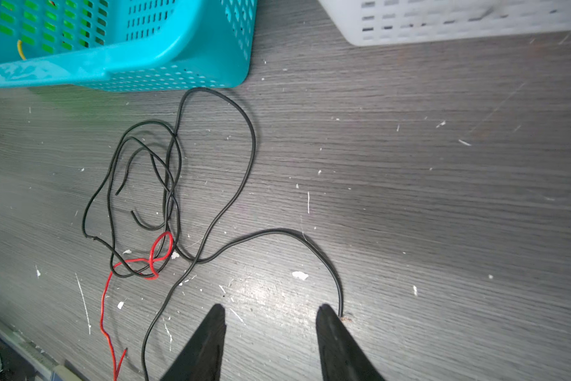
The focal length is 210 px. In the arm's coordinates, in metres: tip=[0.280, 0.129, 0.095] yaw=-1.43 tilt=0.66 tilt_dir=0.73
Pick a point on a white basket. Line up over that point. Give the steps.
White basket: at (382, 21)
Where the gripper would land: (317, 267)
Offset right in the picture ≈ 0.049 m
Offset up in the picture ≈ 0.141 m
Picture right, in the arm's axes = (cos(yaw), sin(yaw)) = (cos(-1.43), sin(-1.43)) = (0.140, -0.990)
Picture up, in the arm's axes = (-sin(yaw), cos(yaw)) = (0.990, 0.140)
Move = offset right × picture right + offset up × picture up = 0.049 × (0.140, -0.990) + 0.141 × (0.990, 0.140) = (0.146, -0.029) m
Goal = tip + move = (0.280, 0.129) + (0.146, -0.029) = (0.426, 0.100) m
Length of the move = √(0.146² + (-0.029)²) = 0.149 m
Lined up before the move (within 0.02 m)? 0.149 ≥ 0.02, so no
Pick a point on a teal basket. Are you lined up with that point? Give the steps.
Teal basket: at (117, 36)
Where the gripper would land: (317, 267)
Offset right in the picture ≈ -0.232 m
Offset up in the picture ≈ 0.236 m
Picture right, in the arm's axes = (cos(yaw), sin(yaw)) = (cos(-1.43), sin(-1.43)) = (0.140, -0.990)
Picture up, in the arm's axes = (-sin(yaw), cos(yaw)) = (0.990, 0.140)
Move = offset right × picture right + offset up × picture up = -0.232 × (0.140, -0.990) + 0.236 × (0.990, 0.140) = (0.201, 0.263) m
Goal = tip + move = (0.280, 0.129) + (0.201, 0.263) = (0.481, 0.392) m
Length of the move = √(0.201² + 0.263²) = 0.331 m
Lined up (within 0.02 m)? 0.331 ≥ 0.02, so no
